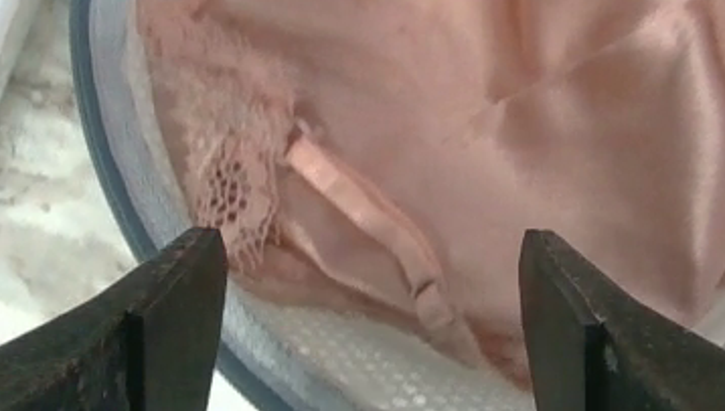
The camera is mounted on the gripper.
Input: Please report the distance between the lens and the spot at pixel (685, 278).
Output: It's roughly 6.4 inches from the lens.
Input: depth from camera for the spot at pixel (276, 41)
Output: About 7.5 inches from the camera.
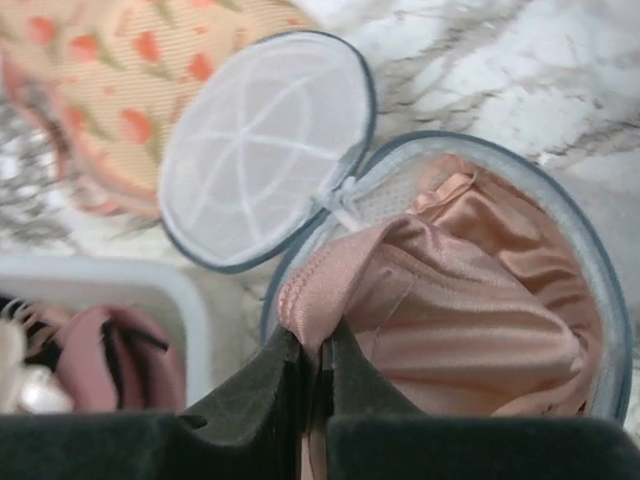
Input: Please report the distance between the lens and the spot at pixel (123, 127).
Output: It's roughly 14.8 inches from the lens.
Input: depth from camera for the spot at pixel (225, 203)
Output: About 12.0 inches from the camera.
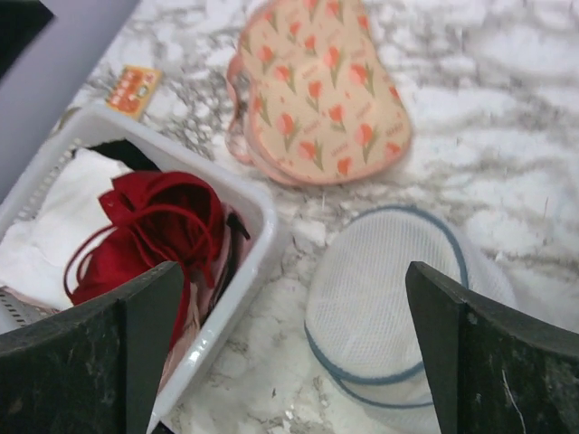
Input: Please report the distance between the lens and the spot at pixel (89, 42).
Output: It's roughly 29.2 inches from the lens.
Input: depth from camera for the spot at pixel (44, 373)
Output: About 2.9 inches from the camera.
